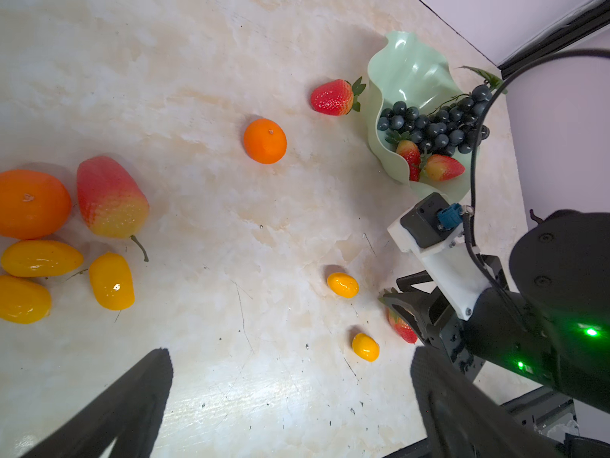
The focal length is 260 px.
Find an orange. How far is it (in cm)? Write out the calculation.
Location: (22, 201)
Endpoints: (18, 238), (28, 170)
Apparent span = √((28 − 18)² + (238 − 170)²) = 69 px
Real span ≈ 4.0 cm
Depth = focal length × real span ÷ apparent span = 260 × 4.0 ÷ 69 = 15.1 cm
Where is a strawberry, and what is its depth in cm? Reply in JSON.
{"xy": [335, 96], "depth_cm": 31.1}
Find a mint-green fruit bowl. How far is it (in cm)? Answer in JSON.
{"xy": [408, 73], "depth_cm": 38.8}
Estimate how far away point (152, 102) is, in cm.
23.0
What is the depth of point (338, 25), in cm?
37.8
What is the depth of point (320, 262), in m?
0.292
